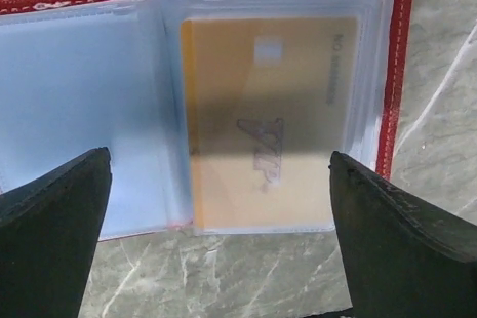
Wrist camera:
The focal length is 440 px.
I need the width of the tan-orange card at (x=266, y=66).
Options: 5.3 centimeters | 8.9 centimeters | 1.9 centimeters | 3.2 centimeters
5.3 centimeters

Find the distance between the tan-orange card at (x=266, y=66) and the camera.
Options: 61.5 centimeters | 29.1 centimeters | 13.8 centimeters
13.8 centimeters

